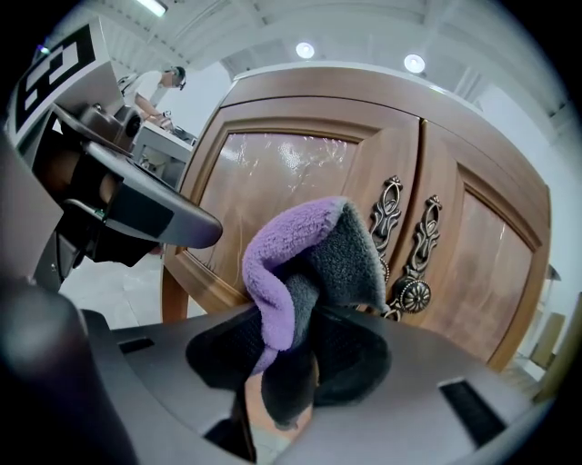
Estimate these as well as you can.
Query: Point to the cloth, then give the depth in centimetres.
Result: (309, 264), 8.7 cm
